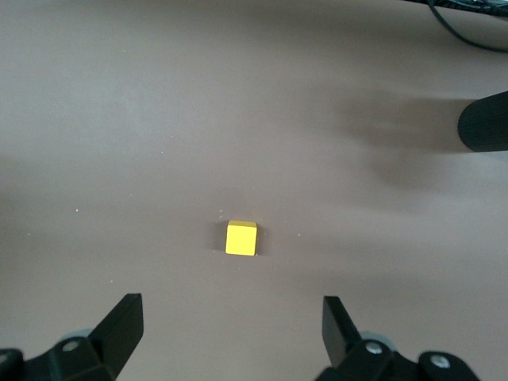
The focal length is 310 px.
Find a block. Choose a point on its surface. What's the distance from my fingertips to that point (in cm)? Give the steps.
Where the fingertips would meet: at (235, 303), depth ~ 16.4 cm
Block: at (240, 237), depth ~ 53.0 cm
Ahead = object depth - fingertip depth = 53.0 - 16.4 = 36.6 cm
Right of the fingertips ~ -1.5 cm
Down from the fingertips ~ 1.9 cm
Distance = sqrt(ahead**2 + right**2 + down**2) = sqrt(36.6**2 + (-1.5)**2 + 1.9**2) = 36.7 cm
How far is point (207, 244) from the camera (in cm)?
57.5
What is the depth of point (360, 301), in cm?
58.7
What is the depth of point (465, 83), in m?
0.55
